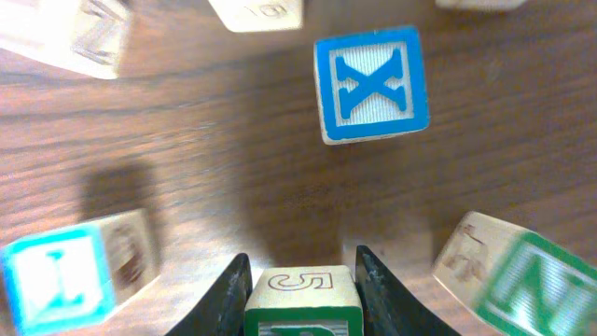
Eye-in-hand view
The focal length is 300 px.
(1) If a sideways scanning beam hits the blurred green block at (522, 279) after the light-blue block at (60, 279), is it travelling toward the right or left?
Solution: right
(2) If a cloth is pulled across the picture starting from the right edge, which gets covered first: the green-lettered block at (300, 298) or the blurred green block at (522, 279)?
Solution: the blurred green block
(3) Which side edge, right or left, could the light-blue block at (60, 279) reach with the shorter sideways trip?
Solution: left
